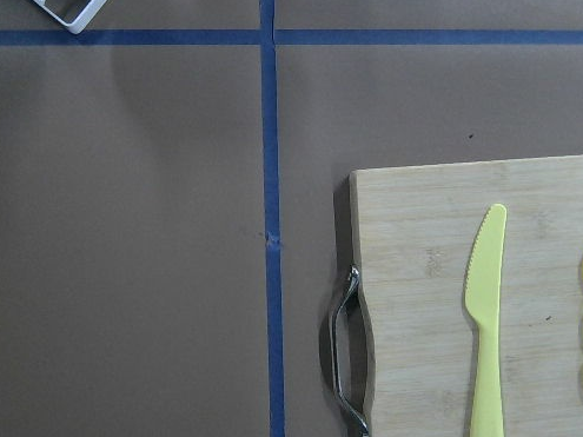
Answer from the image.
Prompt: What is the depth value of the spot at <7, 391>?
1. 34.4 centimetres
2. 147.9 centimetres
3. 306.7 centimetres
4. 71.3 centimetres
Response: 1

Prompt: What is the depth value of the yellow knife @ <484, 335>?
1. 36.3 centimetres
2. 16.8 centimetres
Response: 1

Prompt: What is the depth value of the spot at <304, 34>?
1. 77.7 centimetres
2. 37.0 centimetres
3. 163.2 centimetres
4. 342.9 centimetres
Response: 2

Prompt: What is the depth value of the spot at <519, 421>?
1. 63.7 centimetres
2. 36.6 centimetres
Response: 2

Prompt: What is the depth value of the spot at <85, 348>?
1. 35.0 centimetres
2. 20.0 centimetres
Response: 1

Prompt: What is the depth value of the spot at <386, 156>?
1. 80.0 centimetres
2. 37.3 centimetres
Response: 2

